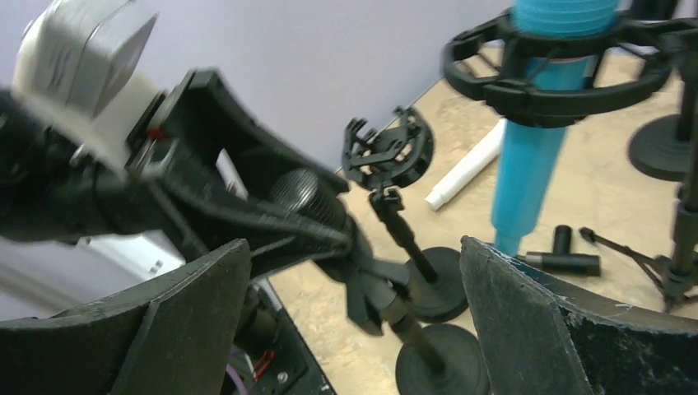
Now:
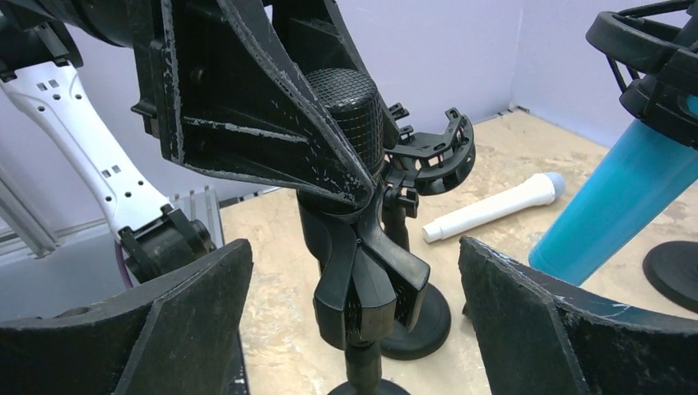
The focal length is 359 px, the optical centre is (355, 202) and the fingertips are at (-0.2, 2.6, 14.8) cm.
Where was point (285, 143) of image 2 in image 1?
[284, 245]
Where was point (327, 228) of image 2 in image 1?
[335, 270]
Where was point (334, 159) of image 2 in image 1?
[316, 240]
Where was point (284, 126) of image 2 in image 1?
[278, 236]
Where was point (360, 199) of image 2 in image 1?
[345, 248]
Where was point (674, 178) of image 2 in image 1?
[548, 142]
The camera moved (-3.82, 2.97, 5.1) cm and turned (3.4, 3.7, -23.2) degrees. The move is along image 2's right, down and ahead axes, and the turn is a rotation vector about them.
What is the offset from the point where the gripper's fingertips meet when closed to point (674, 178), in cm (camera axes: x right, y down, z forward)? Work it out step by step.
Match in image 1: (548, 142)
Lens distortion: small
Corrected for the turn = (548, 142) rotated by (-3.4, -3.7, 23.2) degrees = (523, 238)
Disparity in x = 523 - 674 = -151 px
Pixels from centre = 523 - 355 = 168 px
Depth = (focal length · move right - pixels from centre · move ahead) / disparity = (359 · (-3.82) - 168 · 5.1) / (-151) = (-1371.38 - 856.8) / (-151) = -2228.18 / (-151) = 14.8 cm
Right of the camera ≈ 13.4 cm
Down from the camera ≈ -1.0 cm
Offset = (right, down, depth) - fingertips = (13.4, -1.0, 14.8) - (-0.2, 2.6, 14.8) = (13.6, -3.6, 0.0) cm
Would the fingertips close on that exact spot? no
